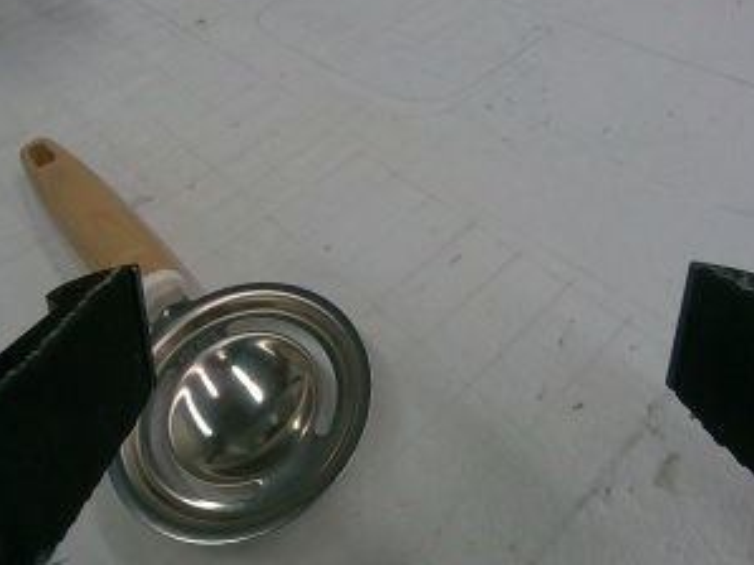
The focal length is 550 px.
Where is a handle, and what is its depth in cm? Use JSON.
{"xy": [112, 235], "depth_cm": 18.1}
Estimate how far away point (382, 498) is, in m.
0.139
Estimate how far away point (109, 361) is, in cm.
7.7
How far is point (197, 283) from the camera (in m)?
0.189
